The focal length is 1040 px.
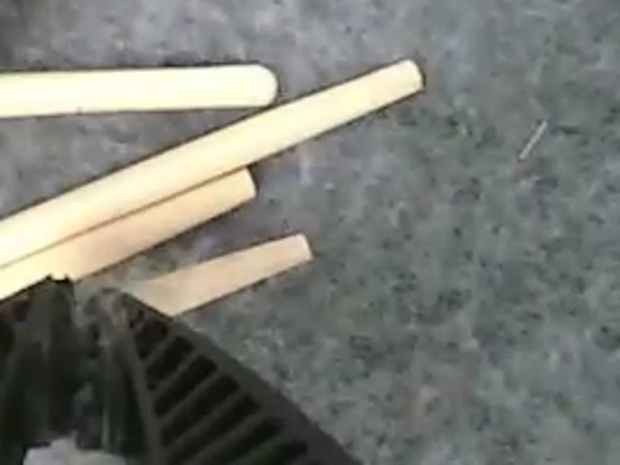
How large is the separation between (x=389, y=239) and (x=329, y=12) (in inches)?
1.23

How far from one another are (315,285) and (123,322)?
30 mm

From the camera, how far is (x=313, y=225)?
139mm

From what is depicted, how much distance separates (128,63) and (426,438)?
6.2 cm

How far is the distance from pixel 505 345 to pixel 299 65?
0.045m

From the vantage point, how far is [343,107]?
137 millimetres

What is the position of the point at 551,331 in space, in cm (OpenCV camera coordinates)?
(3.1, 1.2, 14.2)

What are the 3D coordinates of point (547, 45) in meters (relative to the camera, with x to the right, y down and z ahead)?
(0.031, -0.025, 0.143)

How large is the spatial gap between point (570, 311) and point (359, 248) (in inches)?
1.10

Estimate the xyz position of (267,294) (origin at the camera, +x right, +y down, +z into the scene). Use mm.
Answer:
(-6, 8, 138)

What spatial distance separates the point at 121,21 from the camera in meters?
0.137

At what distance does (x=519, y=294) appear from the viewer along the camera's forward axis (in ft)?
0.464

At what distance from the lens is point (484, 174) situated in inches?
5.57

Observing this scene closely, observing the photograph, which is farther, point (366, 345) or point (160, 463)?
point (366, 345)

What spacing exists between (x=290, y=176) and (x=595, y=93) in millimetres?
41

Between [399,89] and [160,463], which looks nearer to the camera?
[160,463]

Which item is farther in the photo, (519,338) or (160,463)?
(519,338)

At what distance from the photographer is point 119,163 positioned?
0.448ft

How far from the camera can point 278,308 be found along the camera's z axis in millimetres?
138

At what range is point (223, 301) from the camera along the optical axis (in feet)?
0.450

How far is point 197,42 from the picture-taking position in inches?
5.43
